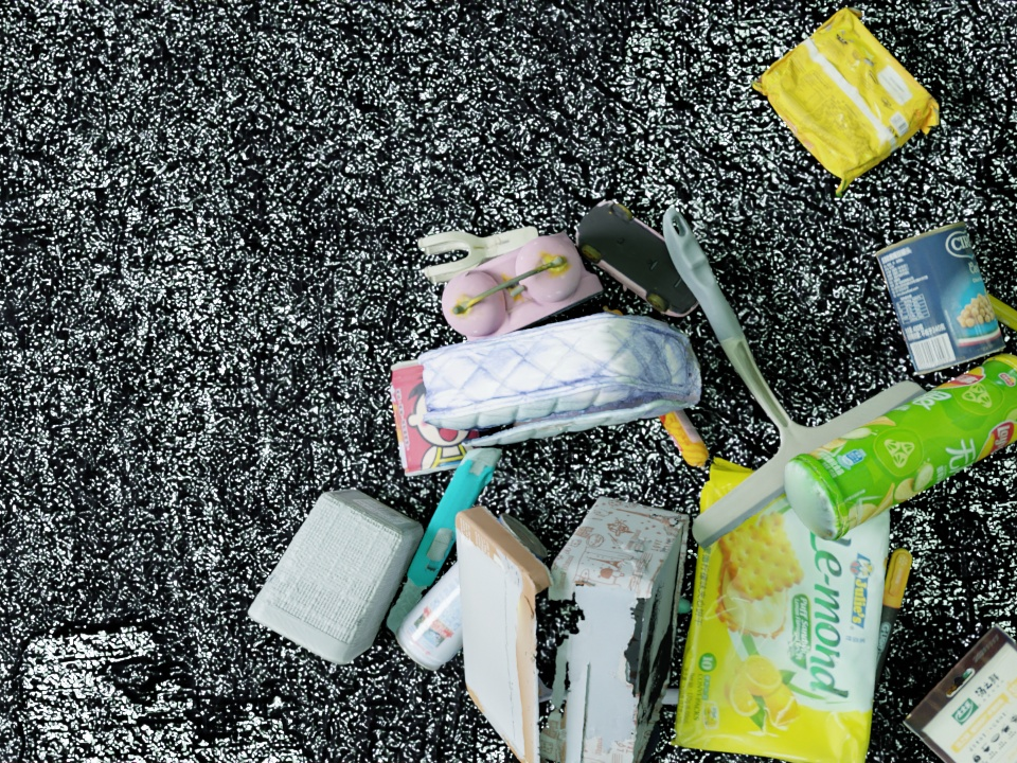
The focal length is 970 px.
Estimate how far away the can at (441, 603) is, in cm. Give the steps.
Opposite edges: (529, 529), (410, 658)
True size ≈ 14.8 cm
Size in pixels = √((529 − 410)² + (658 − 529)²) = 176 px
Distance from the camera = focal length × true size ÷ size in pixels = 970 × 14.8 ÷ 176 = 81.6 cm
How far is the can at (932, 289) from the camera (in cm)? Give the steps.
Opposite edges: (919, 235), (963, 363)
True size ≈ 11.2 cm
Size in pixels = √((963 − 919)² + (363 − 235)²) = 135 px
Distance from the camera = focal length × true size ÷ size in pixels = 970 × 11.2 ÷ 135 = 80.5 cm
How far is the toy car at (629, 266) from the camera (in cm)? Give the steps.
Opposite edges: (582, 218), (698, 305)
True size ≈ 12.4 cm
Size in pixels = √((698 − 582)² + (305 − 218)²) = 145 px
Distance from the camera = focal length × true size ÷ size in pixels = 970 × 12.4 ÷ 145 = 83.0 cm
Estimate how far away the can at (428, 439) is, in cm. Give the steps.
Opposite edges: (415, 360), (415, 475)
True size ≈ 9.6 cm
Size in pixels = 475 − 360 = 115 px
Distance from the camera = focal length × true size ÷ size in pixels = 970 × 9.6 ÷ 115 = 81.0 cm
